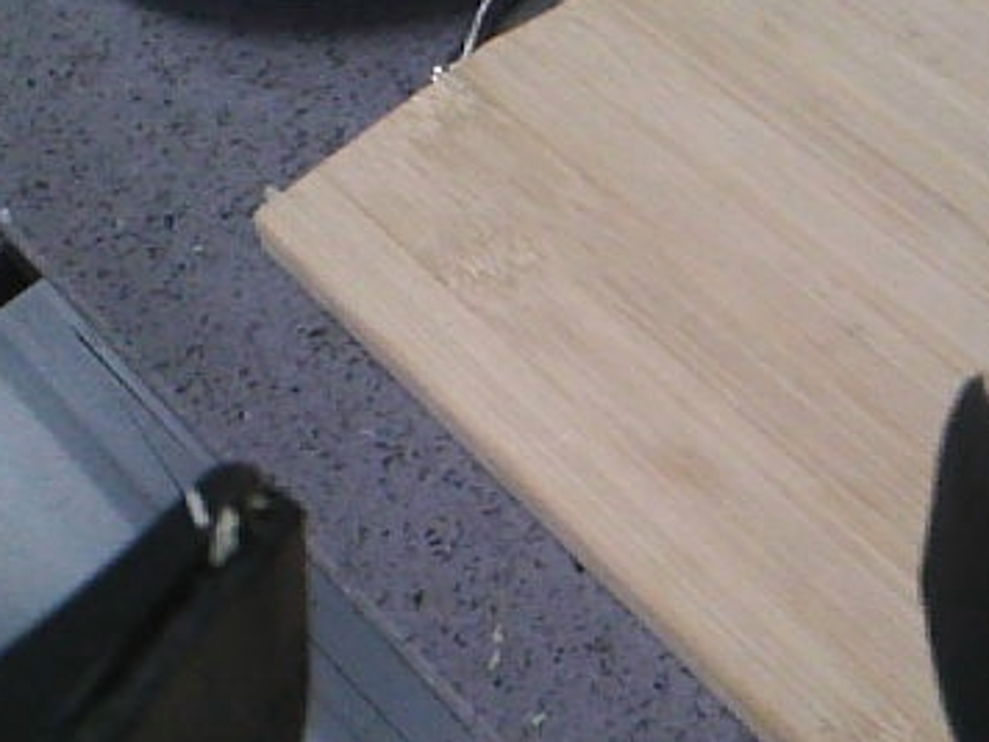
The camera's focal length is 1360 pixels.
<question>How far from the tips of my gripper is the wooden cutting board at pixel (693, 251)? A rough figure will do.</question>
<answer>21 cm</answer>
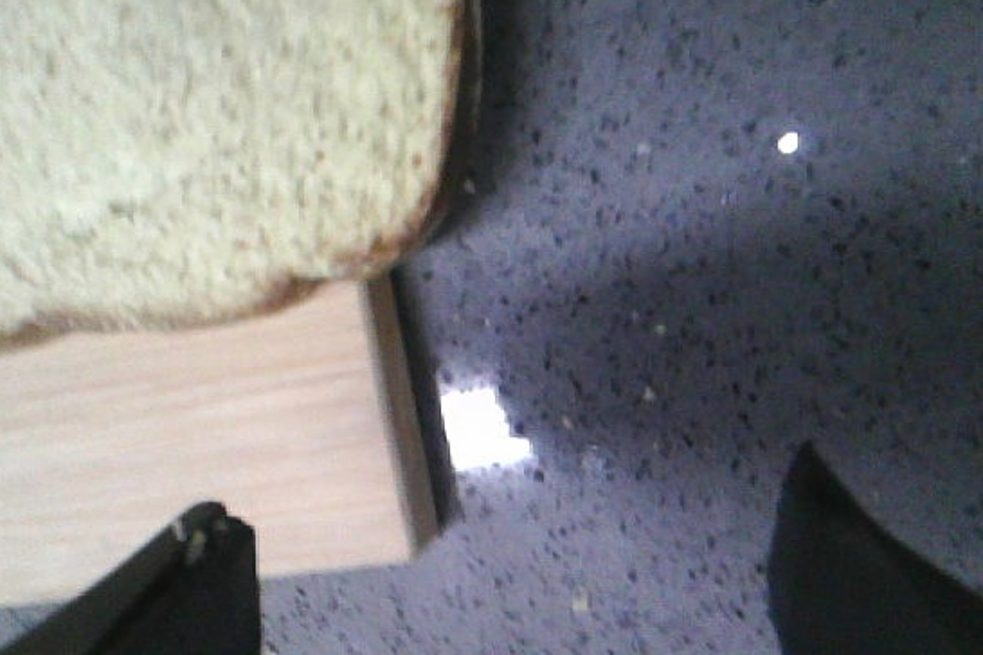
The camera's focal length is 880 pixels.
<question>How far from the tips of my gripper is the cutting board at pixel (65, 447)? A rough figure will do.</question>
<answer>14 cm</answer>
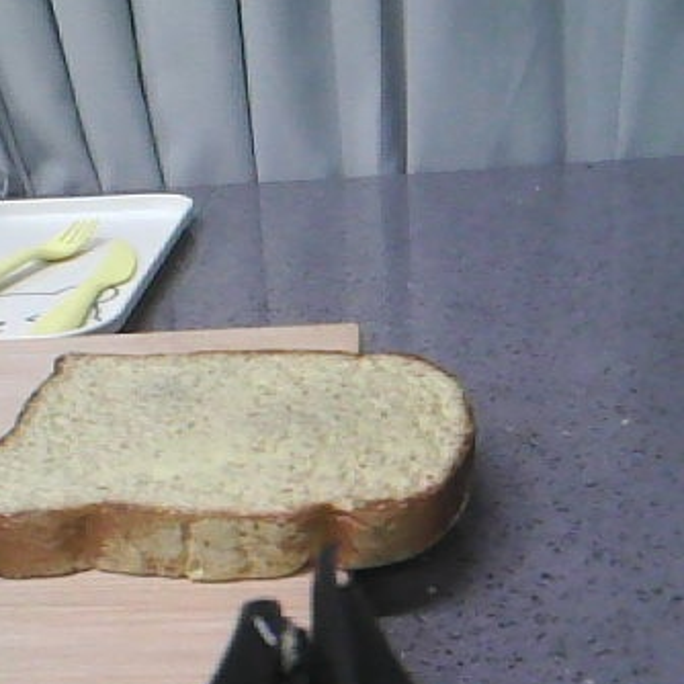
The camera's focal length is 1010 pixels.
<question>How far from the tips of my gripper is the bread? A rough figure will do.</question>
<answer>16 cm</answer>
